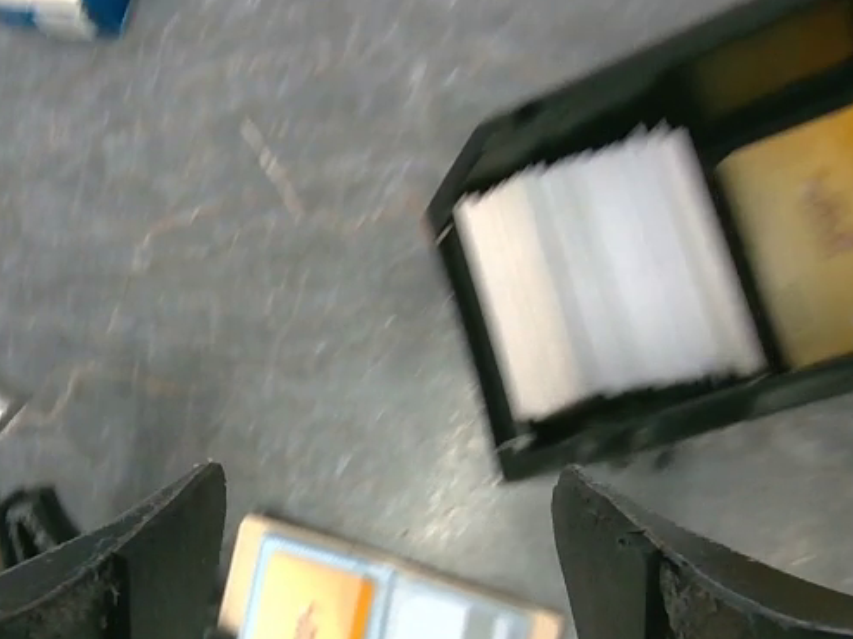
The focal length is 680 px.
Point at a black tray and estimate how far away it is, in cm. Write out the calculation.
Pixel: (596, 109)
Edge pixels: (673, 39), (764, 413)
Apparent span = √((764 - 673)² + (413 - 39)²) = 385 px
True span ≈ 11.7 cm
Distance = focal length · true span / apparent span = 680 · 11.7 / 385 = 20.7 cm
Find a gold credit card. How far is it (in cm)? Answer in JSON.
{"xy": [313, 605], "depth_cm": 32.0}
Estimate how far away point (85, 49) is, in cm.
41.8
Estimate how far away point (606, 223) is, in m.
0.233
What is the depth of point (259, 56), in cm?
36.4
